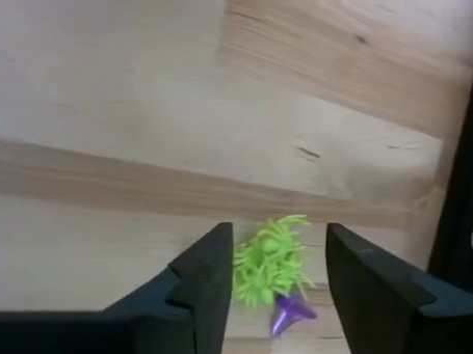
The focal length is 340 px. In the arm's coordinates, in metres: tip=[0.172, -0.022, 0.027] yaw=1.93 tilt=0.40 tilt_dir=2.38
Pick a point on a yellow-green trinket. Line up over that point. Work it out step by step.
Yellow-green trinket: pixel (272, 257)
Where the gripper would land: (245, 209)
Gap right in the picture ~ 0.012 m
Gap up in the picture ~ -0.024 m
Picture right, in the arm's axes = (cos(yaw), sin(yaw)) = (cos(1.93), sin(1.93)) = (-0.352, 0.936)
Picture up, in the arm's axes = (-sin(yaw), cos(yaw)) = (-0.936, -0.352)
Move = gap right * picture right + gap up * picture up = 0.012 * (-0.352, 0.936) + (-0.024) * (-0.936, -0.352) = (0.018, 0.020) m
New position = tip + move = (0.172, -0.022) + (0.018, 0.020) = (0.190, -0.002) m
Distance to move = sqrt(0.018**2 + 0.020**2) = 0.027 m
Lined up before the move (within 0.02 m)? 0.027 >= 0.02, so no
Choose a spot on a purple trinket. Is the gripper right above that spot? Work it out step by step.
Purple trinket: pixel (290, 310)
Where the gripper would land: (245, 209)
Gap right in the picture ~ 0.023 m
Gap up in the picture ~ -0.053 m
Picture right, in the arm's axes = (cos(yaw), sin(yaw)) = (cos(1.93), sin(1.93)) = (-0.352, 0.936)
Picture up, in the arm's axes = (-sin(yaw), cos(yaw)) = (-0.936, -0.352)
Move = gap right * picture right + gap up * picture up = 0.023 * (-0.352, 0.936) + (-0.053) * (-0.936, -0.352) = (0.042, 0.040) m
New position = tip + move = (0.172, -0.022) + (0.042, 0.040) = (0.214, 0.018) m
Distance to move = sqrt(0.042**2 + 0.040**2) = 0.058 m
Lined up (within 0.02 m)? 0.058 >= 0.02, so no
